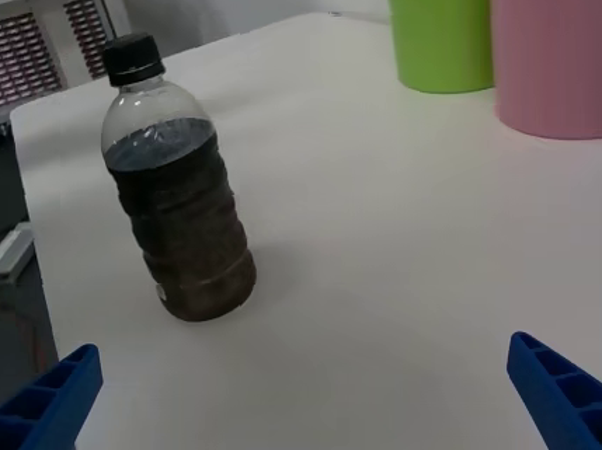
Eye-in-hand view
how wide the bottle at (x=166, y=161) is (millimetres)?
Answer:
About 63 mm
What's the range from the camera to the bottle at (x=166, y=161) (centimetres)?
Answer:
About 31.0 cm
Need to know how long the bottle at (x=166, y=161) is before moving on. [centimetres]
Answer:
About 18.2 cm
